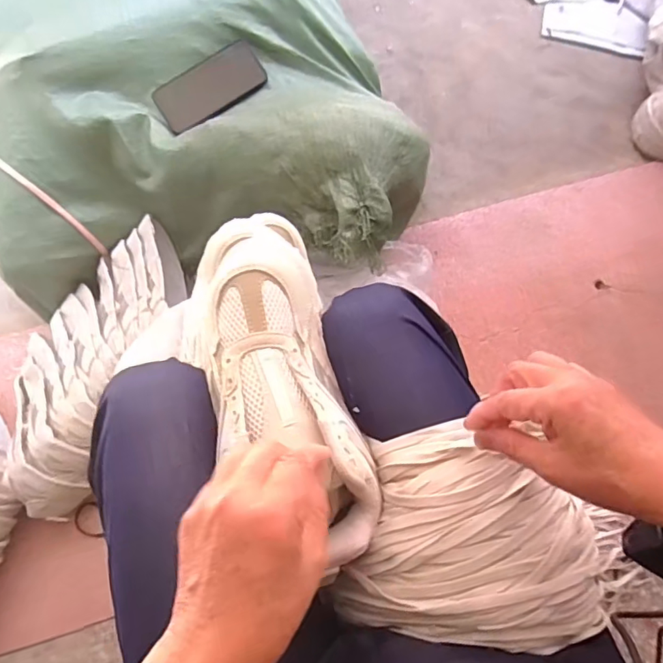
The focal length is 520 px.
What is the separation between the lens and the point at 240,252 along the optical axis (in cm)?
42.2

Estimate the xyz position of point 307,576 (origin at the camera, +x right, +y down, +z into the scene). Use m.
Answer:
(-0.011, 0.119, 0.252)

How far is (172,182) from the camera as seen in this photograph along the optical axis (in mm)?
758

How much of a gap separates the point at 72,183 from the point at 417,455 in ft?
2.21

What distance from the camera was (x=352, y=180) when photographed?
685 millimetres

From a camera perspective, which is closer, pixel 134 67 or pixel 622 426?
pixel 622 426

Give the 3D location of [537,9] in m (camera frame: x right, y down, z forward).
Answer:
(0.502, -0.784, 1.263)

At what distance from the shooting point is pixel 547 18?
125.0cm

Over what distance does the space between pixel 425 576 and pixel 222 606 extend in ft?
0.53

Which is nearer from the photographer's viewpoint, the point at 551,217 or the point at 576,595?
the point at 576,595

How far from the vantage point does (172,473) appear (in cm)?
35.4

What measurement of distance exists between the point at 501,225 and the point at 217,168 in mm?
568

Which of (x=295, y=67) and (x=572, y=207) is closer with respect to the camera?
(x=295, y=67)

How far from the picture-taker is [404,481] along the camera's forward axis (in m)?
0.37

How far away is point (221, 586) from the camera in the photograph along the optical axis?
0.23 meters

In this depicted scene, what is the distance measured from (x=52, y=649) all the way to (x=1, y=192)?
0.66 meters

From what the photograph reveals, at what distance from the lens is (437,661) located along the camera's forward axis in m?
0.33

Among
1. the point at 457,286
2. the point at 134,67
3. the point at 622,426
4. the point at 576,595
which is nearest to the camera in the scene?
the point at 622,426

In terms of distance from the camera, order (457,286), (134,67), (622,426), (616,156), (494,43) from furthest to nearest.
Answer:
(494,43)
(616,156)
(457,286)
(134,67)
(622,426)

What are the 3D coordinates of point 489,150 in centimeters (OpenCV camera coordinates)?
(33.0, -37.9, 108.2)

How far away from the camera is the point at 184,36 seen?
0.77 m

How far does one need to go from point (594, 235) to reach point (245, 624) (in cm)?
104.7

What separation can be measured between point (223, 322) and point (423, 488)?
0.607ft
